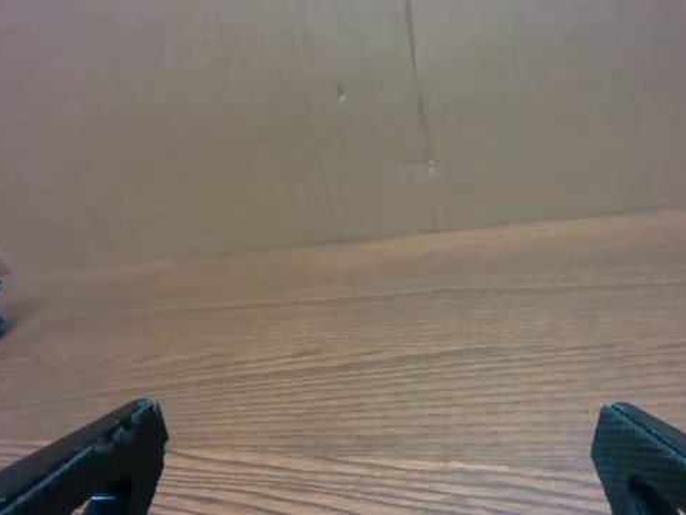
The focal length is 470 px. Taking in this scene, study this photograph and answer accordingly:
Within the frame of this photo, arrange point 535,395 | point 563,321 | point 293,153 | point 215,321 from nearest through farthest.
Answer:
point 535,395
point 563,321
point 215,321
point 293,153

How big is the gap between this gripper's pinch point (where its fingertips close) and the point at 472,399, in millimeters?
275

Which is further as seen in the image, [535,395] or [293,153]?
[293,153]

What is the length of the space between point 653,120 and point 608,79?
7.2 centimetres

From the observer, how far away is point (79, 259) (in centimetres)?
85.8

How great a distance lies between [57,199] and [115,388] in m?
0.47

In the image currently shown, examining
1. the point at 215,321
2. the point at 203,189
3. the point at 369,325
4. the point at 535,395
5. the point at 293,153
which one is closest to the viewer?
the point at 535,395

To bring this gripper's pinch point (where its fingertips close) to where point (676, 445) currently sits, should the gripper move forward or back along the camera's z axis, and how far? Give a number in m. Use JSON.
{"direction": "back", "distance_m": 0.027}

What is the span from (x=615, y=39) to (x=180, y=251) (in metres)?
0.68

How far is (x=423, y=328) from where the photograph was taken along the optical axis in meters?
0.44

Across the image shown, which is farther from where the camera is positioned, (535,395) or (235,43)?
(235,43)

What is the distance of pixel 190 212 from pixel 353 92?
325 mm

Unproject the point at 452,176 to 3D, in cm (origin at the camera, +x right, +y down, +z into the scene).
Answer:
(14.3, -10.6, 59.6)

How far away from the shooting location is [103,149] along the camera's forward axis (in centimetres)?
73.4

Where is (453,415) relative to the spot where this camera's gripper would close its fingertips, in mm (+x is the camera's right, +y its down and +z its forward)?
(74, 82, 241)

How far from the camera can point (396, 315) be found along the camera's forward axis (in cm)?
47.4

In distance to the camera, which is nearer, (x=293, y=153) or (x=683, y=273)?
(x=683, y=273)

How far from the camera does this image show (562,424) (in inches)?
11.92

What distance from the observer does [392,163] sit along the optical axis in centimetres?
61.2

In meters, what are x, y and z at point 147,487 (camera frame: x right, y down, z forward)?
(-0.038, 0.045, 0.093)

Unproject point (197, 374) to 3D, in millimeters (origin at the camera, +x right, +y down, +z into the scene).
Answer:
(-142, 115, 468)

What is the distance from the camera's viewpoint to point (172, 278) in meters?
0.71

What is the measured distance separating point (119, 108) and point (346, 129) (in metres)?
0.34

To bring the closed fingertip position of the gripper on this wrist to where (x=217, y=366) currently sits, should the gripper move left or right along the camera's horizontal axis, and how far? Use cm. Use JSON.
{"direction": "left", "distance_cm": 13.0}

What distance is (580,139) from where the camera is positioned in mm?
531

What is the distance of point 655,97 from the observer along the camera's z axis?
0.49m

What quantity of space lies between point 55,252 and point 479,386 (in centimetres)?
81.3
